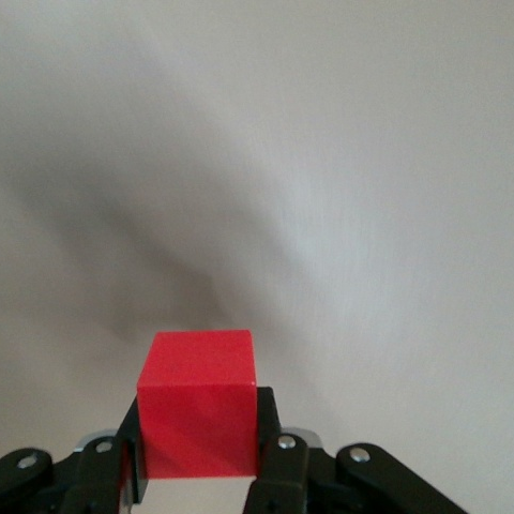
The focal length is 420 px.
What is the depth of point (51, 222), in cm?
21.2
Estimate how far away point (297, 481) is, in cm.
9.4
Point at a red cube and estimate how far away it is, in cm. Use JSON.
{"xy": [198, 379], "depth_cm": 12.1}
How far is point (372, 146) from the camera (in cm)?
20.3
